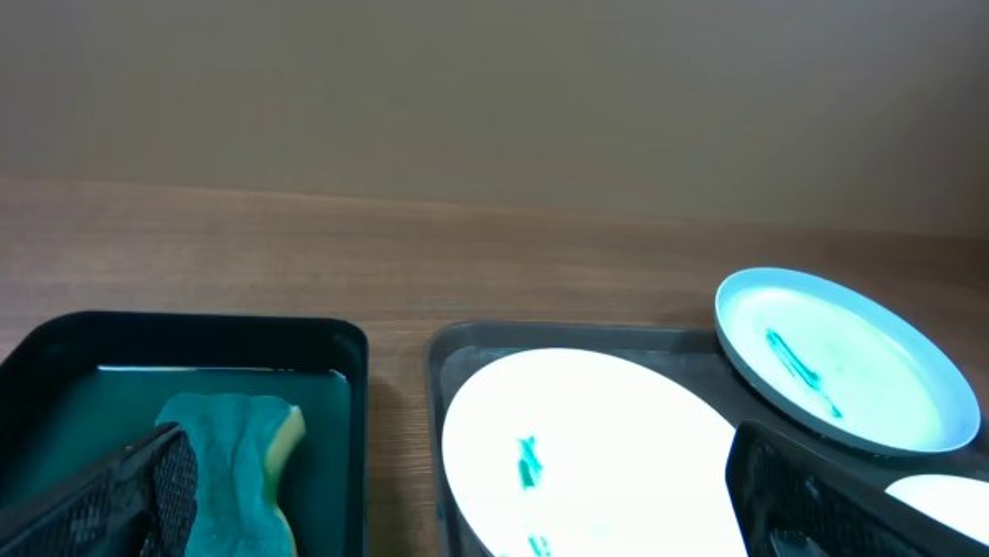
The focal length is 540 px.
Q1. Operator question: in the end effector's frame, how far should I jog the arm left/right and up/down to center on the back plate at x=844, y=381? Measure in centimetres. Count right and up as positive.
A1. (29.2, -18.8)

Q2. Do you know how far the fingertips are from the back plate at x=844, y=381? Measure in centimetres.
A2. 42.9

